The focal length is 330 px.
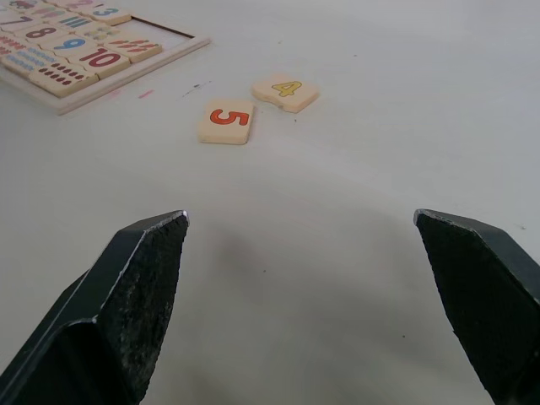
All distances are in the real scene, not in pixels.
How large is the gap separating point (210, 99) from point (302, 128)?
6.1 cm

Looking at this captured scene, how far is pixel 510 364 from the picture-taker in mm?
62

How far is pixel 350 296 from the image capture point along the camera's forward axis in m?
0.107

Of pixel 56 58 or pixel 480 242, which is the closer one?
pixel 480 242

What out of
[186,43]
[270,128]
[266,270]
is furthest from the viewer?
[186,43]

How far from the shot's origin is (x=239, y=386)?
3.52 inches

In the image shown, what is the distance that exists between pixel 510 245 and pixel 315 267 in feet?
0.200

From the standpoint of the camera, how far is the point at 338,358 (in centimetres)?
9.4

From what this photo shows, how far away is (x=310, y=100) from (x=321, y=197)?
3.11 inches

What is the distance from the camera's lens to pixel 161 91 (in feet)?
0.668

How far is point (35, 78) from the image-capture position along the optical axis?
8.03 inches

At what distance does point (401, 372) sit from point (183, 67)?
217mm

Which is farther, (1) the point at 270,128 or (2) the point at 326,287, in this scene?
(1) the point at 270,128

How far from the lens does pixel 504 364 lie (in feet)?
0.209

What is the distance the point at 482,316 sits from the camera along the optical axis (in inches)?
2.75

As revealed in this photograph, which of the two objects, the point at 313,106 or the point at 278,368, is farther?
the point at 313,106

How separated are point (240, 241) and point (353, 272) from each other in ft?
0.140

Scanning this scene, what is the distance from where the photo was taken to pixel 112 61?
0.220m

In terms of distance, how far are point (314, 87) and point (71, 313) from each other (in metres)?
0.184

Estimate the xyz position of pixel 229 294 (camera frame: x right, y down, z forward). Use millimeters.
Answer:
(-13, 31, 109)

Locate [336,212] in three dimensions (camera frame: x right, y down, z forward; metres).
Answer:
(0.028, 0.005, 0.135)

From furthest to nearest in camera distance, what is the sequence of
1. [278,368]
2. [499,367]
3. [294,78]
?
[294,78] > [278,368] > [499,367]

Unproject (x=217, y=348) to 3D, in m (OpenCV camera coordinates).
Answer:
(-0.015, 0.043, 0.095)
